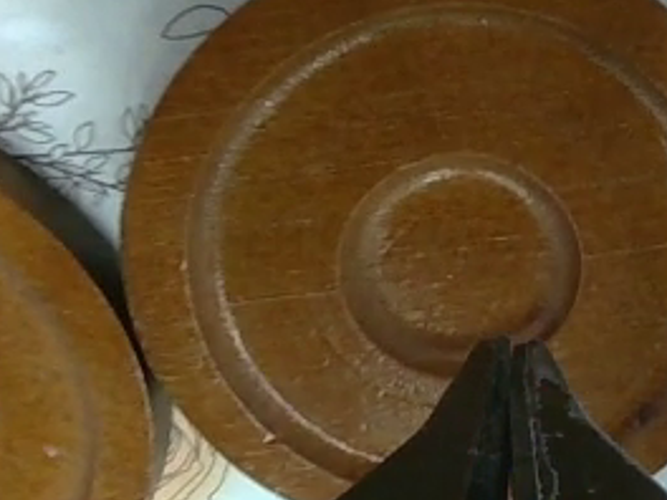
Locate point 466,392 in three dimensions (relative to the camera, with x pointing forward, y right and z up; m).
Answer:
(0.116, 0.016, -0.017)

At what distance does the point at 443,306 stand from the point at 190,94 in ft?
0.178

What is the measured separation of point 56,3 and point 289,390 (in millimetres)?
73

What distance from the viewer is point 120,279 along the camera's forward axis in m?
0.180

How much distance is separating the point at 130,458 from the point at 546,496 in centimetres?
11.3

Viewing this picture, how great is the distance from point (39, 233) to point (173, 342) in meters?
0.027

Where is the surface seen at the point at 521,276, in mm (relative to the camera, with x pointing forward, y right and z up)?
(167, 32, -5)

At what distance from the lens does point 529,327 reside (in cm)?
17.0

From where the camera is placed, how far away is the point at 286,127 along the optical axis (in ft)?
0.522

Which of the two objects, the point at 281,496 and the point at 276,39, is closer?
the point at 276,39

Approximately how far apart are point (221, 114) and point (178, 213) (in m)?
0.018

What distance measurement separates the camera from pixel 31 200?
0.557 feet

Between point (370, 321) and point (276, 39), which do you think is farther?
point (370, 321)

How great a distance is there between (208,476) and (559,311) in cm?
7.6

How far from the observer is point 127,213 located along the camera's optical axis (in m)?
0.166

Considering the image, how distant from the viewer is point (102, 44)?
16.6cm

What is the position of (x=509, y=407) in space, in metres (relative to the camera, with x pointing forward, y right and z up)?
(0.113, 0.020, -0.018)

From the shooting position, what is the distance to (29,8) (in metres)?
0.165

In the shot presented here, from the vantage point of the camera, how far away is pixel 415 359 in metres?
0.174

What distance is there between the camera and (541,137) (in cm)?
15.6
